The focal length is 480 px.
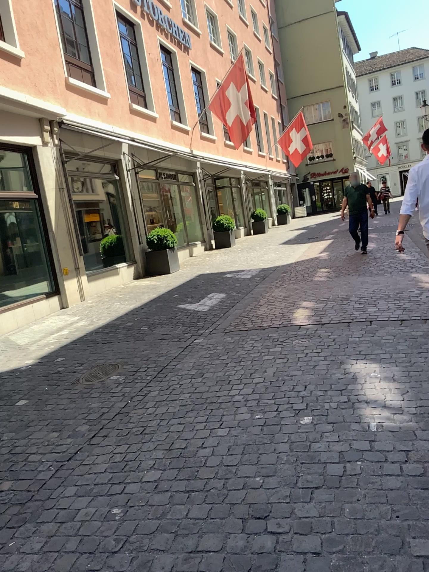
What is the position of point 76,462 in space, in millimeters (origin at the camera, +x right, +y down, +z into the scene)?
(-817, 1045, 2803)

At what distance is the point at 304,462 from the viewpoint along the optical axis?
7.77 ft

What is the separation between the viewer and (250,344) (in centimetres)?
463

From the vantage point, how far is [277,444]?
259 centimetres

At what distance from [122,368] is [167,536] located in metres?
2.57

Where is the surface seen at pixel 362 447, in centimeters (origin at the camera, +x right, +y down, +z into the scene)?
(75, 83, 244)

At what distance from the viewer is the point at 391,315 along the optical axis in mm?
4910

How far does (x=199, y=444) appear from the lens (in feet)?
9.01

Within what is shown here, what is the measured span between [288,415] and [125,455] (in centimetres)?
100

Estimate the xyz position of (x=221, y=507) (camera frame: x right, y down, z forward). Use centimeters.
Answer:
(3, 99, 212)

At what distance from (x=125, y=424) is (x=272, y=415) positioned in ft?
3.30

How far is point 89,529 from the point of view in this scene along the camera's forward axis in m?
2.14

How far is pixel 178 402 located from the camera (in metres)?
3.45

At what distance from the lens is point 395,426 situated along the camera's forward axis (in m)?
2.61

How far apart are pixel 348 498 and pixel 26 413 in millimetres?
2620

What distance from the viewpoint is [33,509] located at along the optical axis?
2.40 metres
